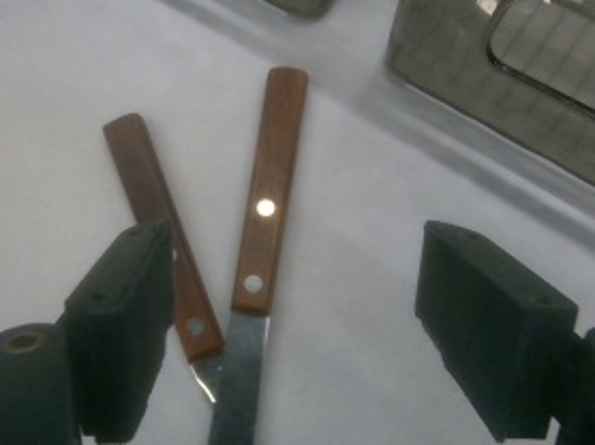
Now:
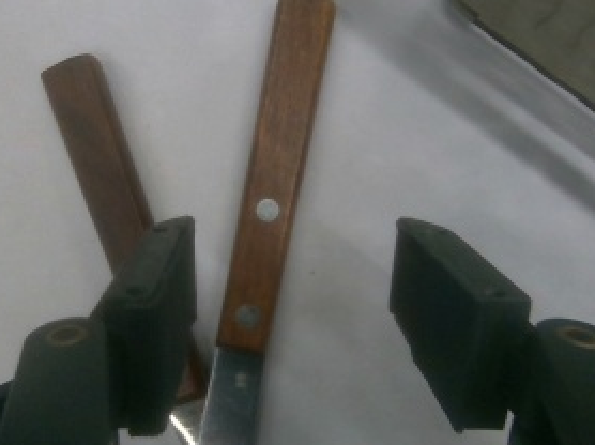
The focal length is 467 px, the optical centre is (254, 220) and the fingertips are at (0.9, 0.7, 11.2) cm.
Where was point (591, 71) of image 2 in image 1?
[491, 106]
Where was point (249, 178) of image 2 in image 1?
[251, 189]
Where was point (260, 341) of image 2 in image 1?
[265, 303]
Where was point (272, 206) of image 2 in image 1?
[269, 205]
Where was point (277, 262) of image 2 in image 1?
[274, 244]
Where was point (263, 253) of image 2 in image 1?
[264, 239]
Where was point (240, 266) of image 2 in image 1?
[247, 249]
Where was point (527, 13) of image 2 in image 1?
[443, 74]
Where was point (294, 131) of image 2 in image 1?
[282, 155]
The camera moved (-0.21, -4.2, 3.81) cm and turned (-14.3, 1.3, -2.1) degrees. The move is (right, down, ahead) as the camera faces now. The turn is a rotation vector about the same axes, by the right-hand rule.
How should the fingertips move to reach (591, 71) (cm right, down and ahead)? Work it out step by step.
In image 1: (491, 106)
Lens distortion: small
With the camera's turn undone = (491, 106) rotated by (14.3, -1.3, 2.1) degrees = (506, -16)
Parallax in y = -16 − 71 = -87 px
Pixels from centre = -16 − 220 = -236 px
Depth = (focal length × move down − pixels from centre × move ahead) / parallax = (467 × (-4.2) − (-236) × 3.81) / (-87) = (-1961.4 − (-899.16)) / (-87) = -1062.24 / (-87) = 12.2 cm
Right of the camera = (x − centre x) × depth / focal length = (591 − 254) × 12.2 / 467 = 8.8 cm
Down from the camera = (y − centre y) × depth / focal length = (71 − 220) × 12.2 / 467 = -3.9 cm
From the fingertips = (right, down, depth) − fingertips = (8.8, -3.9, 12.2) − (0.9, 0.7, 11.2) = (7.9, -4.6, 1.0) cm
Between the fingers? no
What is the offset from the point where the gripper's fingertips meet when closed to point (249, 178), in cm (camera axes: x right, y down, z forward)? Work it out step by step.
In image 1: (251, 189)
Lens distortion: small
With the camera's turn undone = (251, 189) rotated by (14.3, -1.3, 2.1) degrees = (243, 67)
Parallax in y = 67 − 178 = -111 px
Pixels from centre = 67 − 220 = -153 px
Depth = (focal length × move down − pixels from centre × move ahead) / parallax = (467 × (-4.2) − (-153) × 3.81) / (-111) = (-1961.4 − (-582.93)) / (-111) = -1378.47 / (-111) = 12.4 cm
Right of the camera = (x − centre x) × depth / focal length = (249 − 254) × 12.4 / 467 = -0.1 cm
Down from the camera = (y − centre y) × depth / focal length = (178 − 220) × 12.4 / 467 = -1.1 cm
From the fingertips = (right, down, depth) − fingertips = (-0.1, -1.1, 12.4) − (0.9, 0.7, 11.2) = (-1.0, -1.8, 1.2) cm
Between the fingers? no
